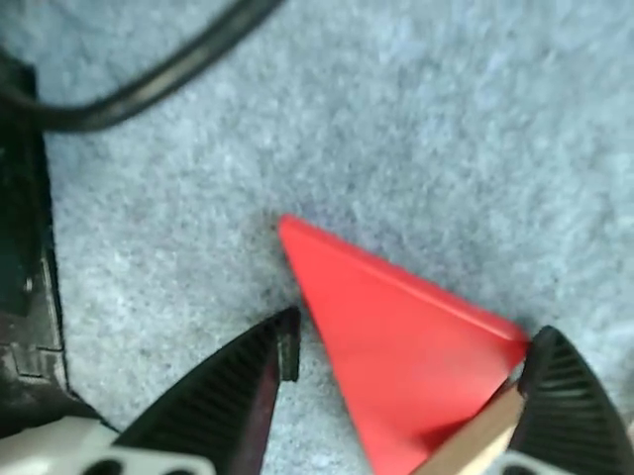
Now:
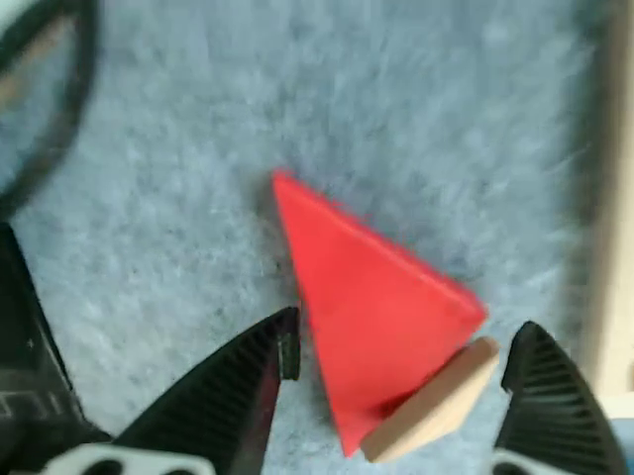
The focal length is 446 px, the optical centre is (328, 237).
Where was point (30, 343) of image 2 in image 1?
[28, 284]
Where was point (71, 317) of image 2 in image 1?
[89, 264]
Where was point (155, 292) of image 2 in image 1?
[198, 256]
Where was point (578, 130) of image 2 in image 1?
out of view
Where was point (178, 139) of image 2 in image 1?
[283, 84]
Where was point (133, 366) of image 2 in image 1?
[145, 335]
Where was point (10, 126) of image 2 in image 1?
[81, 17]
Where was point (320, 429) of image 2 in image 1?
[335, 444]
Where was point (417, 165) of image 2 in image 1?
[540, 178]
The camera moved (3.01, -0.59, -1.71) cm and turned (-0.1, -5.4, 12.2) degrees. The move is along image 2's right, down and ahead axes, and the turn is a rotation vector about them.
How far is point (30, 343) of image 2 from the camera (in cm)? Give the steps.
In image 1: (28, 284)
Lens distortion: small
Without the rotation = (28, 284) rotated by (0.1, 5.4, -12.2) degrees = (101, 335)
Disparity in x = 101 - 30 = 71 px
Pixels from centre = 101 - 328 = -227 px
Depth = (focal length × move right - pixels from centre × move ahead) / disparity = (446 × 3.01 - (-227) × (-1.71)) / 71 = (1342.46 - 388.17) / 71 = 954.29 / 71 = 13.4 cm
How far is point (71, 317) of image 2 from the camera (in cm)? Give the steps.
In image 1: (89, 264)
Lens distortion: small
Without the rotation = (89, 264) rotated by (0.1, 5.4, -12.2) degrees = (151, 305)
Disparity in x = 151 - 71 = 80 px
Pixels from centre = 151 - 328 = -177 px
Depth = (focal length × move right - pixels from centre × move ahead) / disparity = (446 × 3.01 - (-177) × (-1.71)) / 80 = (1342.46 - 302.67) / 80 = 1039.79 / 80 = 13.0 cm
